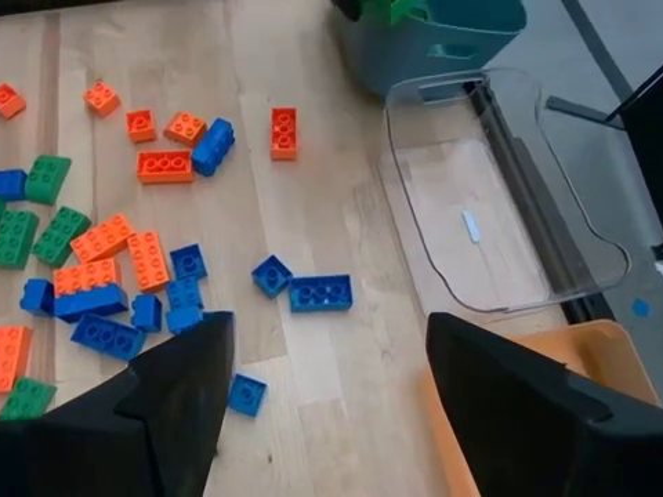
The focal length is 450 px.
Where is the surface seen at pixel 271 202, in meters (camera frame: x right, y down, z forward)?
(-0.072, -0.054, 0.525)

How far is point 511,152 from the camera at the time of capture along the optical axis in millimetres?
561

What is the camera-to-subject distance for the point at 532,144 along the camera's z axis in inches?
21.97

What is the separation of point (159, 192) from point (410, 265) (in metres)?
0.303

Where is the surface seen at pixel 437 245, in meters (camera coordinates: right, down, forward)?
(0.118, -0.004, 0.522)

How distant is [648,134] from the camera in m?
1.586

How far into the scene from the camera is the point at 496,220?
1.779 feet

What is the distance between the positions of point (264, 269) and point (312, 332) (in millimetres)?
82

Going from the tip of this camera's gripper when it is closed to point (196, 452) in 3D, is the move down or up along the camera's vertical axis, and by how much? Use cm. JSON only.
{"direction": "down", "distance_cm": 1.7}

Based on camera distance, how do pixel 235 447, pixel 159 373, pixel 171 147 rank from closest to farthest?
pixel 159 373 < pixel 235 447 < pixel 171 147

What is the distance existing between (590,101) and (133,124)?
179.7cm

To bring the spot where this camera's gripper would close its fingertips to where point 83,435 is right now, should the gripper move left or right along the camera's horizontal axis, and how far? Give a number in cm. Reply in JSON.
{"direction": "left", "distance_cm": 2.5}

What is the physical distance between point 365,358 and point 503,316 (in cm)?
15.7

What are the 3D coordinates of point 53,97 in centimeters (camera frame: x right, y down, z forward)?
(-36.6, -19.9, 56.0)

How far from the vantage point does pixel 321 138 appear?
568mm

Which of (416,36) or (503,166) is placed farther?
(503,166)

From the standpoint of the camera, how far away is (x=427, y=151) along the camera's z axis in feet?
1.883

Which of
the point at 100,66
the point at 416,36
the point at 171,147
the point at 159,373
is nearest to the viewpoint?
the point at 159,373

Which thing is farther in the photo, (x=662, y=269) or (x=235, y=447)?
(x=662, y=269)

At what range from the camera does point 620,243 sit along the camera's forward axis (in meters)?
1.520

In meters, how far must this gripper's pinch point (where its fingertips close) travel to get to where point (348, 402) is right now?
0.360

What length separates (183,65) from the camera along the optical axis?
1.962 feet

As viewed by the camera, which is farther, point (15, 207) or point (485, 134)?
point (485, 134)

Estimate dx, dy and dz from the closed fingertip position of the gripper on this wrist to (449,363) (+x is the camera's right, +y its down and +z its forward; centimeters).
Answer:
(2.4, 0.5, -1.2)

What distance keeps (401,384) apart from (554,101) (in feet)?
5.442

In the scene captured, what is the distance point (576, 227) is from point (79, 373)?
1.771 ft

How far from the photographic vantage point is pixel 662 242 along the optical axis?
1532mm
